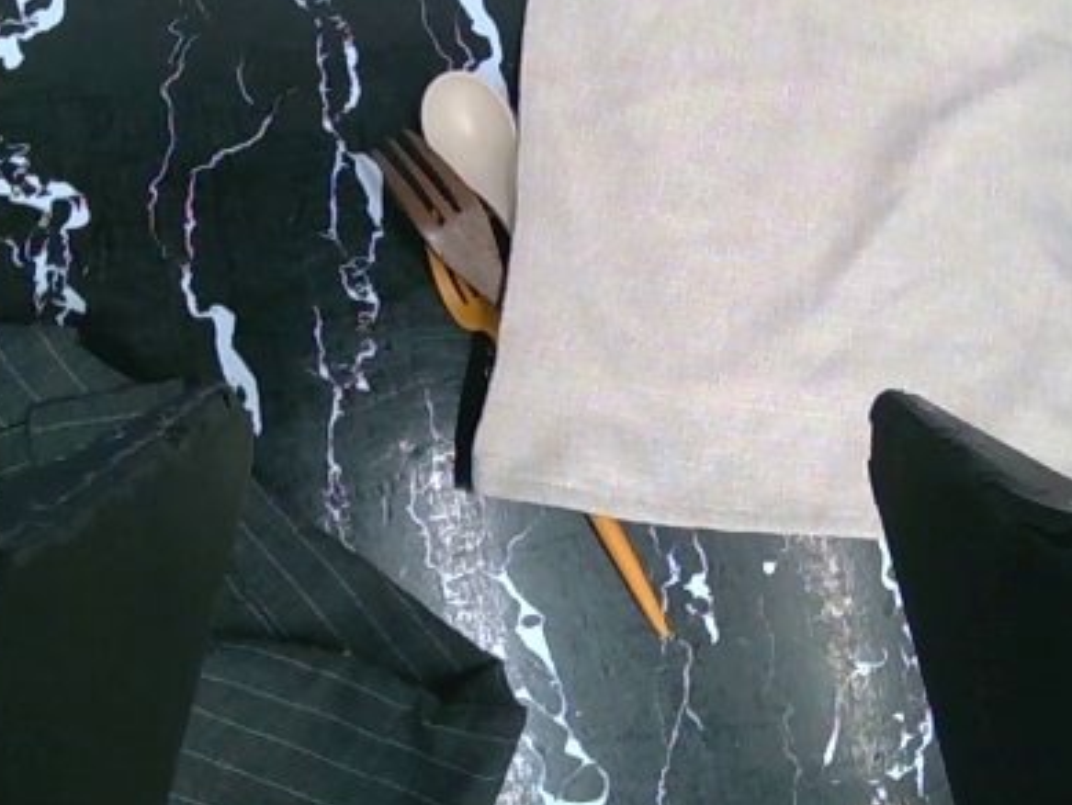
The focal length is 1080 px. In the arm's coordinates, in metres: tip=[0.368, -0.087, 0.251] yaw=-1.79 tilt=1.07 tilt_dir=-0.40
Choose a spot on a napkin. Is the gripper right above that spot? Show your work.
Napkin: pixel (971, 56)
Where the gripper would land: (346, 440)
Error right in the picture ≈ 0.264 m
Error up in the picture ≈ 0.175 m
Picture right, in the arm's axes = (cos(yaw), sin(yaw)) = (cos(-1.79), sin(-1.79)) = (-0.217, -0.976)
Picture up, in the arm's axes = (-sin(yaw), cos(yaw)) = (0.976, -0.217)
Move = error right × picture right + error up × picture up = 0.264 × (-0.217, -0.976) + 0.175 × (0.976, -0.217) = (0.114, -0.296) m
New position = tip + move = (0.368, -0.087) + (0.114, -0.296) = (0.482, -0.383) m
Length of the move = √(0.114² + (-0.296)²) = 0.317 m
Lined up (within 0.02 m)? 0.317 ≥ 0.02, so no
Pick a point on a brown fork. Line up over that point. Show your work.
Brown fork: pixel (439, 199)
Where the gripper would land: (346, 440)
Error right in the picture ≈ 0.025 m
Error up in the picture ≈ 0.085 m
Picture right, in the arm's axes = (cos(yaw), sin(yaw)) = (cos(-1.79), sin(-1.79)) = (-0.217, -0.976)
Picture up, in the arm's axes = (-sin(yaw), cos(yaw)) = (0.976, -0.217)
Move = error right × picture right + error up × picture up = 0.025 × (-0.217, -0.976) + 0.085 × (0.976, -0.217) = (0.078, -0.043) m
New position = tip + move = (0.368, -0.087) + (0.078, -0.043) = (0.446, -0.130) m
Length of the move = √(0.078² + (-0.043)²) = 0.089 m
Lined up before moving (within 0.02 m)? 0.089 ≥ 0.02, so no
